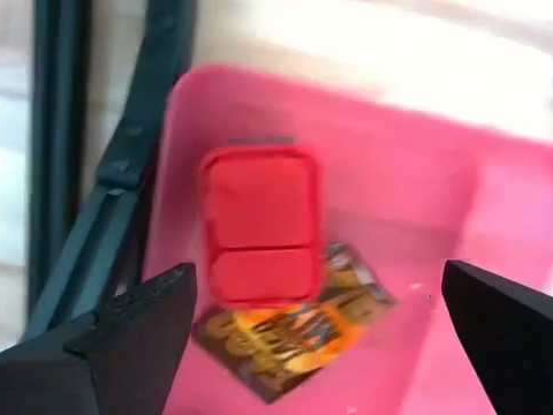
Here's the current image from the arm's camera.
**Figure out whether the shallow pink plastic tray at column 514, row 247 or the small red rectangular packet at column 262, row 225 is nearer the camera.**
the small red rectangular packet

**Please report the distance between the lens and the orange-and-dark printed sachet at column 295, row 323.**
about 23.0 centimeters

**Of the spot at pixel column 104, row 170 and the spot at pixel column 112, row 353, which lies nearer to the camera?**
the spot at pixel column 112, row 353

